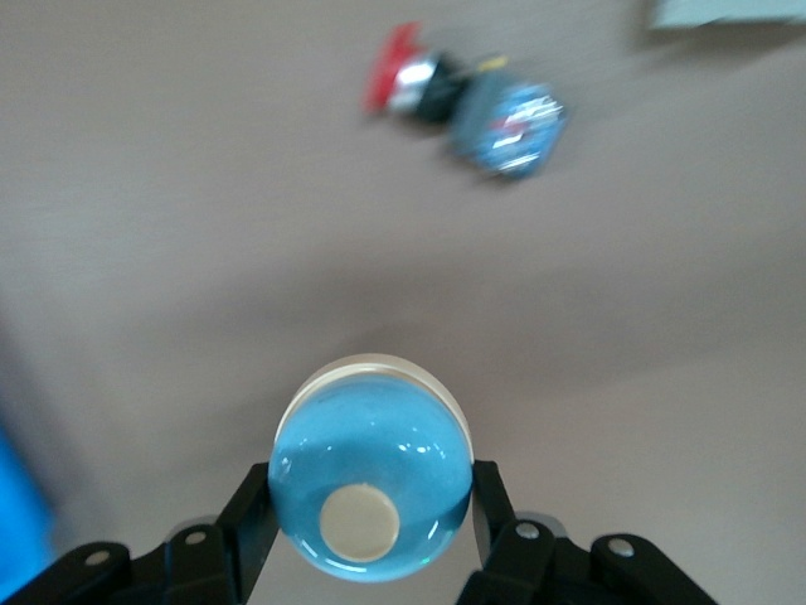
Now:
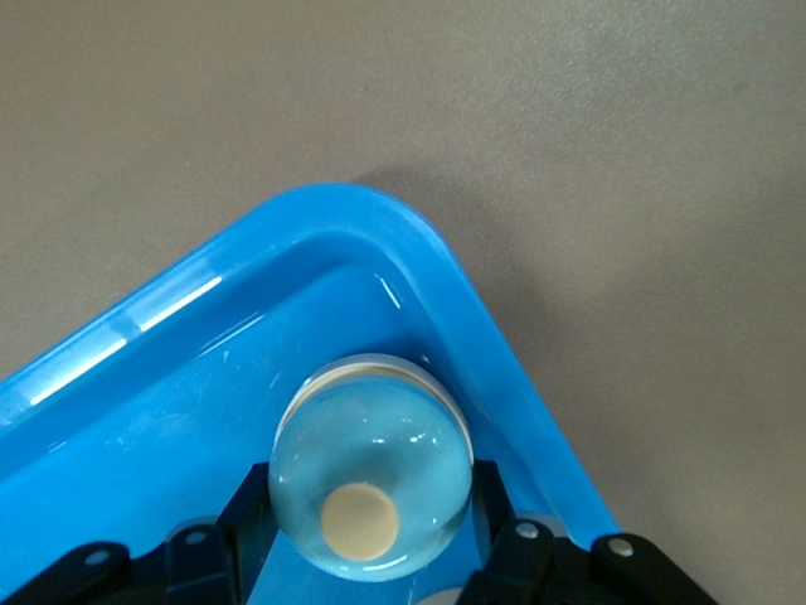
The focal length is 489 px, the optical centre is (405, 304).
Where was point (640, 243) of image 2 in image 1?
[7, 231]
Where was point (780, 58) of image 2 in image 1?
[75, 140]
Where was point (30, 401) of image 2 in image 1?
out of view
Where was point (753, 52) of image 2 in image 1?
[60, 133]
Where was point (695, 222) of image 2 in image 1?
[37, 225]
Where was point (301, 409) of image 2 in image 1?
moved
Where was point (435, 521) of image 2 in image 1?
moved
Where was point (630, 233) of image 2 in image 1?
[0, 224]
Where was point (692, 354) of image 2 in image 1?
[42, 303]
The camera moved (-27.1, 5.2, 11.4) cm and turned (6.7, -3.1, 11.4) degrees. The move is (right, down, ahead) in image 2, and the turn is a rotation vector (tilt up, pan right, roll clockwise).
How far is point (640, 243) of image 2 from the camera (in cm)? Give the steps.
Match in image 1: (7, 231)
Lens distortion: small
Without the rotation = (7, 231) rotated by (-6.7, 3.1, -11.4) degrees = (49, 364)
Shift in x = 49 - 640 = -591 px
Pixels from centre = 49 - 405 = -356 px
Depth = (focal length · move right - pixels from centre · move ahead) / shift = (489 · (-27.1) - (-356) · 11.4) / (-591) = (-13251.9 - (-4058.4)) / (-591) = -9193.5 / (-591) = 15.6 cm
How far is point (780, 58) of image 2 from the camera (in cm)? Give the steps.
Match in image 1: (75, 140)
Lens distortion: small
Without the rotation = (75, 140) rotated by (-6.7, 3.1, -11.4) degrees = (101, 267)
Shift in x = 101 - 780 = -679 px
Pixels from centre = 101 - 405 = -304 px
Depth = (focal length · move right - pixels from centre · move ahead) / shift = (489 · (-27.1) - (-304) · 11.4) / (-679) = (-13251.9 - (-3465.6)) / (-679) = -9786.3 / (-679) = 14.4 cm
